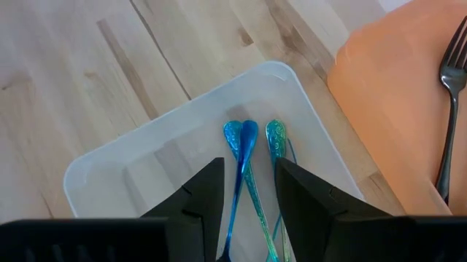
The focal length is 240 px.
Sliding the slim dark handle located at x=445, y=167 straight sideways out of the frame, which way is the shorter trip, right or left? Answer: right
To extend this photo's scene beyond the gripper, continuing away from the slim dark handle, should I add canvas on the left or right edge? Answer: left
